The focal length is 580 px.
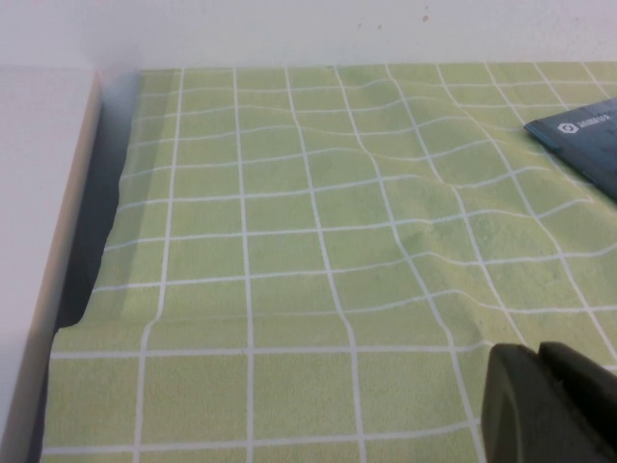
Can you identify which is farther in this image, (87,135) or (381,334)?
(87,135)

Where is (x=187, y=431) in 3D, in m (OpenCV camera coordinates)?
(-0.057, 0.094, 0.285)

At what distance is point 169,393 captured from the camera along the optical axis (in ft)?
0.97

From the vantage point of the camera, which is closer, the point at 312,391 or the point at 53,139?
the point at 312,391

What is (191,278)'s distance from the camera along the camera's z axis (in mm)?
376

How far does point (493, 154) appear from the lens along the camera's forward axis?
0.49m

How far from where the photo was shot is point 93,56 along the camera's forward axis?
623 millimetres

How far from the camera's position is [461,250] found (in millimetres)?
401

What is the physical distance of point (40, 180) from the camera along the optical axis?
0.47 metres

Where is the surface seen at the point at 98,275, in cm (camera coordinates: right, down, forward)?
(-13.4, 2.3, 38.0)

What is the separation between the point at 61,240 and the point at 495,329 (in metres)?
0.31

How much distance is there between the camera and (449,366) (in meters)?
0.31

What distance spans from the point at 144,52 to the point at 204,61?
64 mm

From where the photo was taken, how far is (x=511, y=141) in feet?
1.74

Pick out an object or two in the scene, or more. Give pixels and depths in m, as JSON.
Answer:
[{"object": "white slab", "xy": [39, 242], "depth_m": 0.417}]

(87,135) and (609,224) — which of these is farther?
(87,135)

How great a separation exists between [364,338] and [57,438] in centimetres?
16.2

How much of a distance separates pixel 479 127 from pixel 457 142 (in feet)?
0.10
